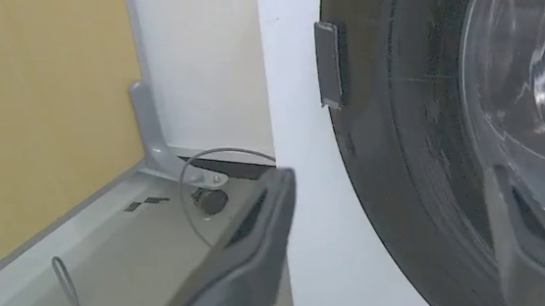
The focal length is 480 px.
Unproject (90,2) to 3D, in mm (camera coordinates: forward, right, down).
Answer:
(964, -317, -271)

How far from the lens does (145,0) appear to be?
1053 mm

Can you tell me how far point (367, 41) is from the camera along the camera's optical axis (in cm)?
32.3

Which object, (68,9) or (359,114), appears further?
(68,9)

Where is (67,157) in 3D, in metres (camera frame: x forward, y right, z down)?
(0.972, -0.355, 0.008)

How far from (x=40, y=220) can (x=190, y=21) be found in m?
0.453

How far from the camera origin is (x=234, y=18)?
997 millimetres

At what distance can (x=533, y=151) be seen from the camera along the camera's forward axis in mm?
367

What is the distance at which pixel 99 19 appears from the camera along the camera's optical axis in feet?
3.246

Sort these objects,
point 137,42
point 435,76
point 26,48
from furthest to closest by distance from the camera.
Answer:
point 137,42 → point 26,48 → point 435,76

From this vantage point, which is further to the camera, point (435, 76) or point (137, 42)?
point (137, 42)

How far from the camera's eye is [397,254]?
395 millimetres

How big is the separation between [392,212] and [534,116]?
14.3cm

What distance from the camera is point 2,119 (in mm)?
852

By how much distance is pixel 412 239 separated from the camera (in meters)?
0.381

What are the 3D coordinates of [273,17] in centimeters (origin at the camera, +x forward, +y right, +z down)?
(37.1, 0.1, -10.2)

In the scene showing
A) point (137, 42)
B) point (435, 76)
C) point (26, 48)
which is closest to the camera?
point (435, 76)

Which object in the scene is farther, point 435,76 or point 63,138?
point 63,138

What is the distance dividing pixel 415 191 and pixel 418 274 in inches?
3.11

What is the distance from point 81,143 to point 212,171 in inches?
11.24

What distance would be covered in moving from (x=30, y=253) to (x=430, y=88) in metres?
0.825

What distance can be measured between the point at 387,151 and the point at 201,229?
0.714 m

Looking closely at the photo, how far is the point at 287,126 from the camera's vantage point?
16.23 inches
